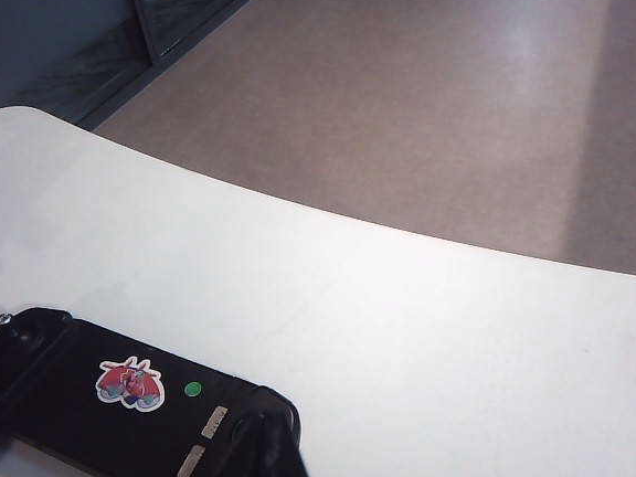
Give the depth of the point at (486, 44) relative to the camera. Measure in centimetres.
211.4 centimetres
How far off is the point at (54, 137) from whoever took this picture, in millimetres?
522 millimetres
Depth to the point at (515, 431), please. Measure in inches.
12.6 inches
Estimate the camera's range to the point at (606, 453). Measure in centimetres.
30.9 centimetres
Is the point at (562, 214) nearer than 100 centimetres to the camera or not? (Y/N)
N
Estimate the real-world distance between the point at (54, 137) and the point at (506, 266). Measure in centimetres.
45.7 centimetres
